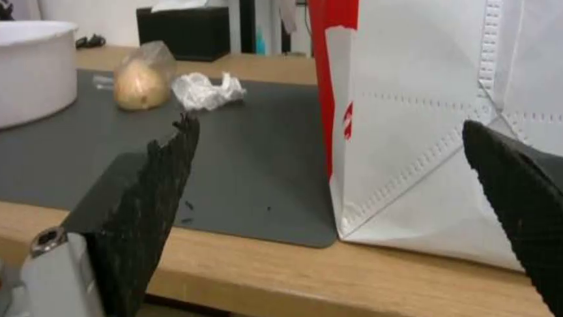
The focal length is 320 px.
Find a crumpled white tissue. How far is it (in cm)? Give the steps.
Position in the image: (206, 89)
Opposite edges: (173, 92), (246, 90)
Span in the image = √((246 − 173)² + (92 − 90)²) = 73 px
Real span ≈ 11.1 cm
Depth = focal length × real span / span in the image = 320 × 11.1 / 73 = 48.7 cm
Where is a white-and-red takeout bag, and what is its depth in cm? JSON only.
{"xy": [448, 57], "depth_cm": 21.3}
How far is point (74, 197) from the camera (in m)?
0.313
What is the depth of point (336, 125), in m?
0.256
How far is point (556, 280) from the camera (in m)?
0.081
